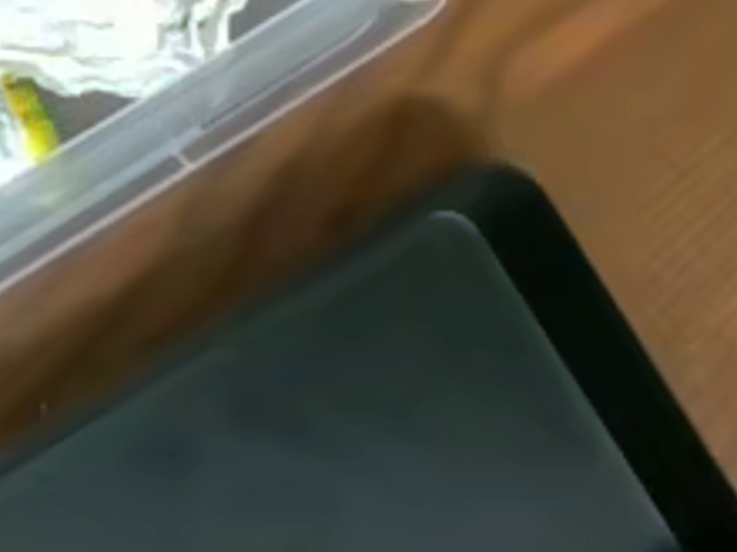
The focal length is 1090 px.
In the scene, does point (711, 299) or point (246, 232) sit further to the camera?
point (711, 299)

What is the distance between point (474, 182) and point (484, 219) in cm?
2.2

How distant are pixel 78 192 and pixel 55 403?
0.238ft

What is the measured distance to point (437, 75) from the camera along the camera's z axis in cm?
41.2

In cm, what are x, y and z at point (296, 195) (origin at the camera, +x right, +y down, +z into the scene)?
(-2.7, -2.9, 39.2)

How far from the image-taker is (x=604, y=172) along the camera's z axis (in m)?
0.423

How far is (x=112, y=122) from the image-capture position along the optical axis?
0.940ft

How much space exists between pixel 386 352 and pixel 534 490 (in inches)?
2.81

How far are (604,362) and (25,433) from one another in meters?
0.199

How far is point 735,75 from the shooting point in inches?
17.41

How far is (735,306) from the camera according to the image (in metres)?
0.427

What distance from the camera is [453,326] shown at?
39.8cm

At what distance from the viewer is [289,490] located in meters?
0.375

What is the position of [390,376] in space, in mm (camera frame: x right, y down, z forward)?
(6, 36, 390)

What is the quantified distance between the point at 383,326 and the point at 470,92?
0.095 m

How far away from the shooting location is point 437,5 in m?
0.412

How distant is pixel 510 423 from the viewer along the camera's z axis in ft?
1.306

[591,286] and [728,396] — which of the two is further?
[728,396]

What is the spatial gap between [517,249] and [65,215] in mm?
159

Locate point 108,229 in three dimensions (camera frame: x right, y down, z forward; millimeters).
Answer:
(-91, -16, 373)

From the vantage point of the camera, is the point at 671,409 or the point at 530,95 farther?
the point at 530,95
